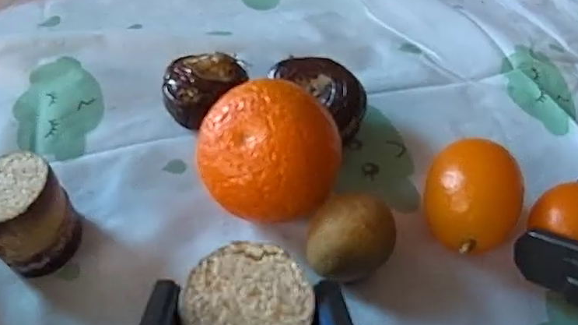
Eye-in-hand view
Q1. the brown round fruit at column 196, row 79 vs the kiwi at column 352, row 234, which is further away
A1. The brown round fruit is the more distant one.

Q2. From this photo, how wide is the kiwi at column 352, row 234?
A2. 2.6 cm wide.

